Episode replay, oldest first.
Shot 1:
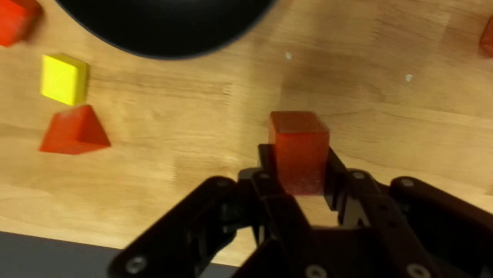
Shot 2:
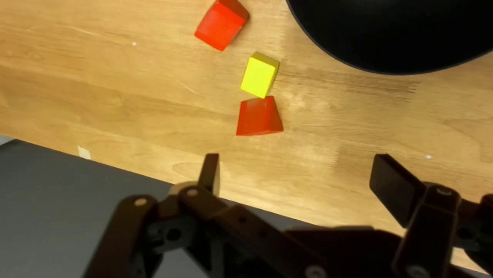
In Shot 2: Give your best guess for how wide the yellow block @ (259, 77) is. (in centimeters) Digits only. 3.0
